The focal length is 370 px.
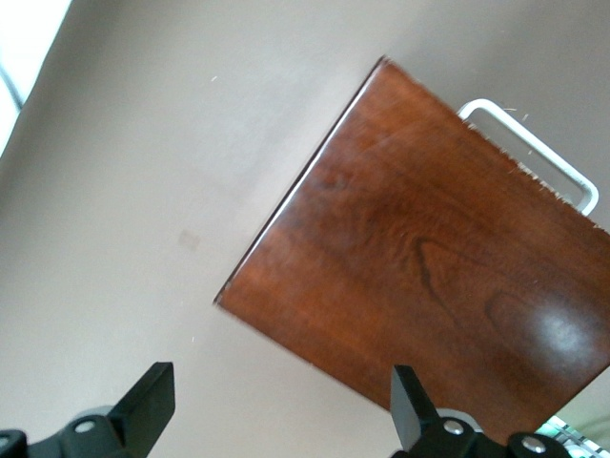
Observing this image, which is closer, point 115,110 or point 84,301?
point 115,110

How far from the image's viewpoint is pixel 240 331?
23.14 inches

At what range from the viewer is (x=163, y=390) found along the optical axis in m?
0.140

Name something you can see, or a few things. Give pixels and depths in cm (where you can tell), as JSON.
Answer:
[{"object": "lid", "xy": [438, 277], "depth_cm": 32.7}, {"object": "handle", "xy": [538, 147]}]

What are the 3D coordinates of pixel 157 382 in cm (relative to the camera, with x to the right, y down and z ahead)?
(-5.5, 5.4, 13.4)

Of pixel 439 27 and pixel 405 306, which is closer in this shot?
pixel 405 306

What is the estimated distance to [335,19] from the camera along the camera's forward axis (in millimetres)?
462

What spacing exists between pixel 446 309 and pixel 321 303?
114mm

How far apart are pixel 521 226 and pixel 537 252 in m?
0.028

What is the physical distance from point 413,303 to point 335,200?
0.119 meters

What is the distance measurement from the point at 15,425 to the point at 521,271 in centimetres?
83.7

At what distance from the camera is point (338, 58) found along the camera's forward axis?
47.4 centimetres

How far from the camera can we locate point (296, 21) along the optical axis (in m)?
0.464

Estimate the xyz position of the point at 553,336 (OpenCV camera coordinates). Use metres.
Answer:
(0.228, 0.096, 0.340)

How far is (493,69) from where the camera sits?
0.471 m

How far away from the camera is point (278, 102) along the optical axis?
49.1cm

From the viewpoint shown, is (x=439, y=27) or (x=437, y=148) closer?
(x=437, y=148)

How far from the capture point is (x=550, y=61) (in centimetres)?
46.6
